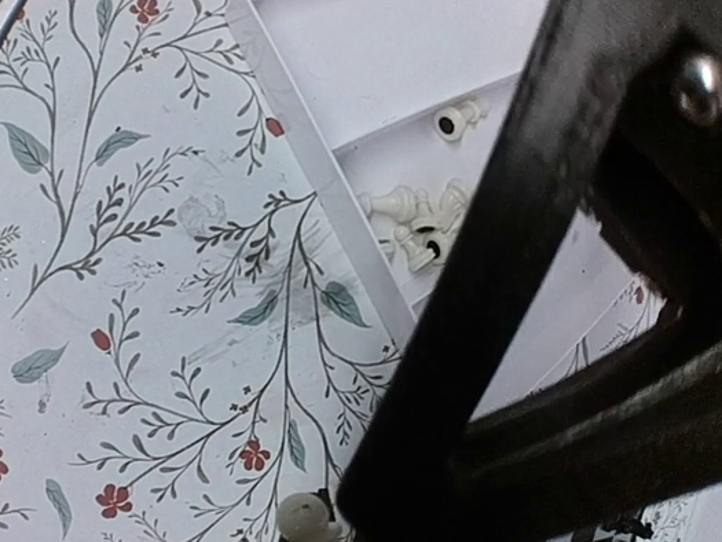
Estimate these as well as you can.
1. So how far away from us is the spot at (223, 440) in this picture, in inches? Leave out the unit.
8.1
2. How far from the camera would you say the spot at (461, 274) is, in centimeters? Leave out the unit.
4.8
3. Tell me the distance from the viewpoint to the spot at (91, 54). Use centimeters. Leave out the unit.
18.7
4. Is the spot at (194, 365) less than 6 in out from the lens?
no
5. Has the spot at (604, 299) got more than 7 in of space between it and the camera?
yes
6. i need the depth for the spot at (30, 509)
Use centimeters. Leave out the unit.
16.3
